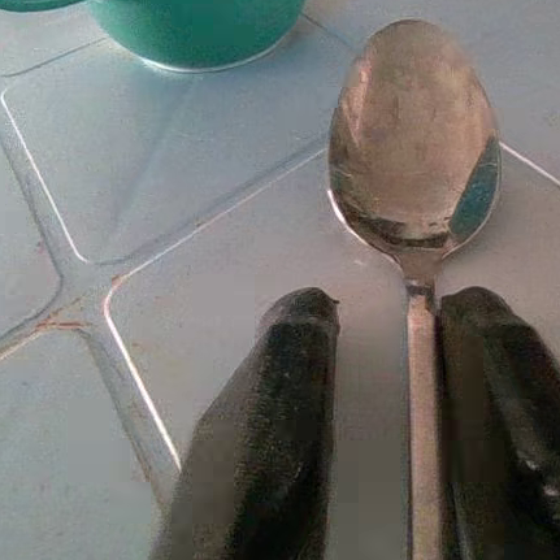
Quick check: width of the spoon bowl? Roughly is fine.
Approx. 4 cm.

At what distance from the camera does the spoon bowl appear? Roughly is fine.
Approx. 13 cm.

